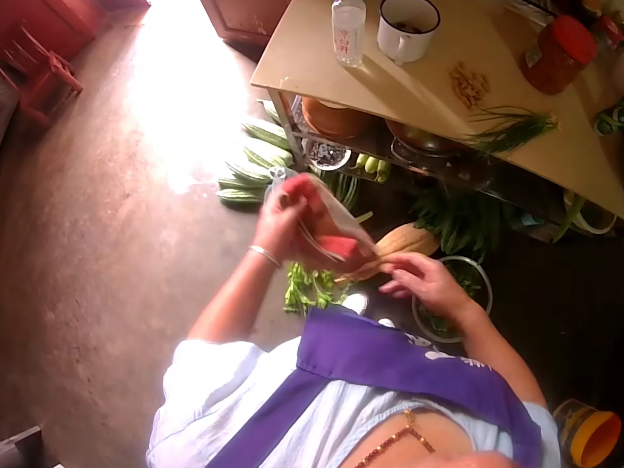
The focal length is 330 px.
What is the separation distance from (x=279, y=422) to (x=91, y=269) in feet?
5.76

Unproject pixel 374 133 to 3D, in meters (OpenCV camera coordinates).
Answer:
(0.199, -0.324, 1.010)

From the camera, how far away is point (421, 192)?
50.68 inches

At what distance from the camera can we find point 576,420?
3.474ft

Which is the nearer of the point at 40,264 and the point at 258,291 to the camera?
the point at 258,291

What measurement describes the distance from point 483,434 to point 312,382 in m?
0.15

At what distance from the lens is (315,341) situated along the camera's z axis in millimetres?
309

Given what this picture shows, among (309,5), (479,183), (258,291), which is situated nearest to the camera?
(258,291)

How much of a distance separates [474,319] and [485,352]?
52 millimetres

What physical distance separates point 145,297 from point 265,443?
5.039 ft

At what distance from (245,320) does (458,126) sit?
1.871ft

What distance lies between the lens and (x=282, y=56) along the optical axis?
675 mm

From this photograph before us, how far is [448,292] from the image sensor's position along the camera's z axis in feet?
1.42

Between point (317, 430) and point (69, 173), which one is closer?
point (317, 430)

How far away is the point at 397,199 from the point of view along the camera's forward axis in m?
1.55

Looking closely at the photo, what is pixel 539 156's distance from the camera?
0.61 m

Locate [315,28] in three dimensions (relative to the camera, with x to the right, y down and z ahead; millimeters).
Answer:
(3, -492, 671)

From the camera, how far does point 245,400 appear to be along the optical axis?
0.838 ft

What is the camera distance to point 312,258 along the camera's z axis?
541 mm

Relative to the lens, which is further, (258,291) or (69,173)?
(69,173)

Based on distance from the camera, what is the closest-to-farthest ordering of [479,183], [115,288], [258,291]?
[258,291]
[479,183]
[115,288]

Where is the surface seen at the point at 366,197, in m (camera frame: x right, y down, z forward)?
(0.247, -0.168, 1.463)

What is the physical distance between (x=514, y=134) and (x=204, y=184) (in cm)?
130.4
